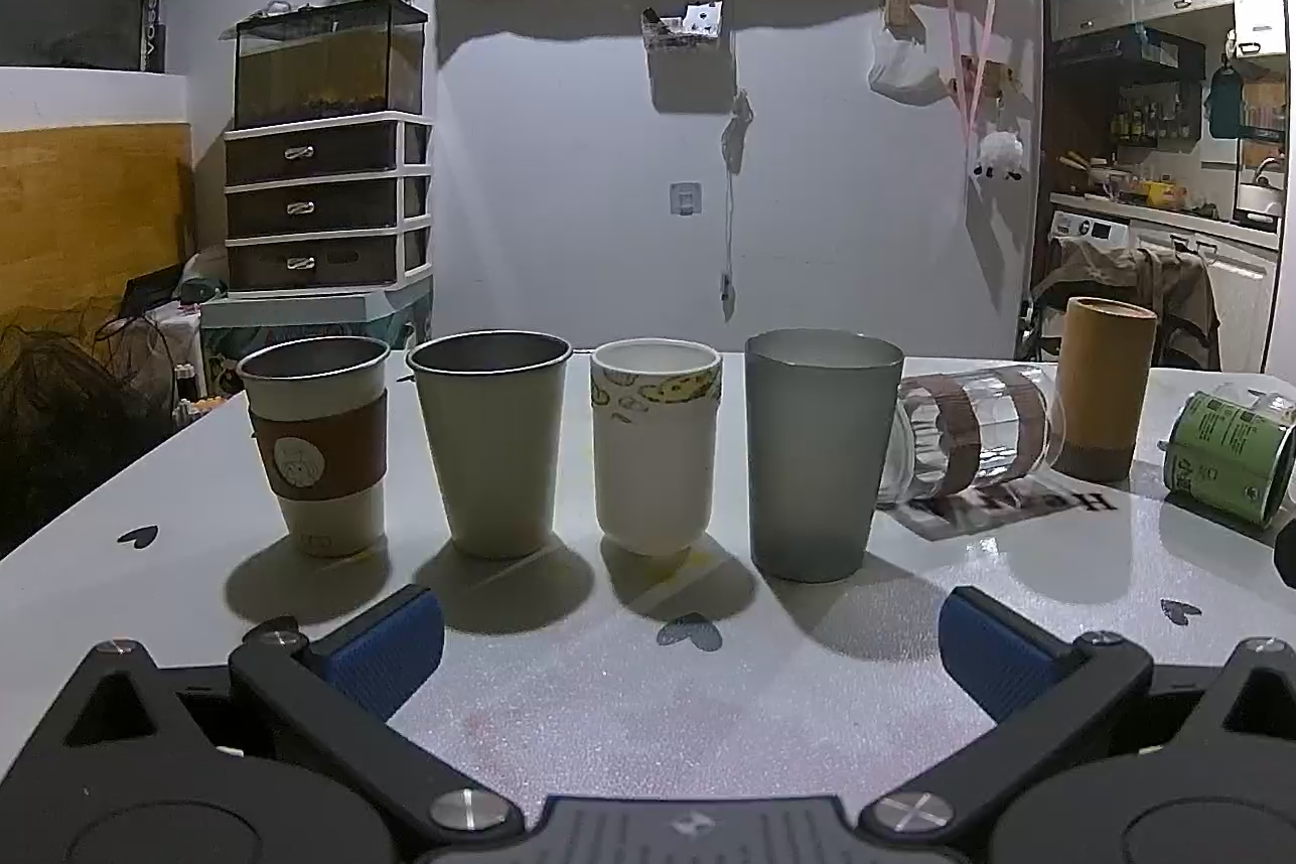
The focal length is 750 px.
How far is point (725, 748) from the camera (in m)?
0.247
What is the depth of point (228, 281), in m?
1.097
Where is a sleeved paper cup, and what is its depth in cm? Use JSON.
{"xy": [319, 446], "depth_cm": 32.7}
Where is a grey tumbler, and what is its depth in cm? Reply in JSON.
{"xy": [818, 454], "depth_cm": 32.9}
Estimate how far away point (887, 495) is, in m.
0.429
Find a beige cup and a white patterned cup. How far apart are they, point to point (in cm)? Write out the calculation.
Beige cup: at (490, 441), depth: about 33.8 cm
White patterned cup: at (655, 446), depth: about 34.3 cm
Gap across the image: about 7.6 cm
Depth gap = 34.3 - 33.8 = 0.5 cm
Straight-line distance = sqrt(gap across the image^2 + depth gap^2) = sqrt(7.6^2 + 0.5^2) = 7.6 cm
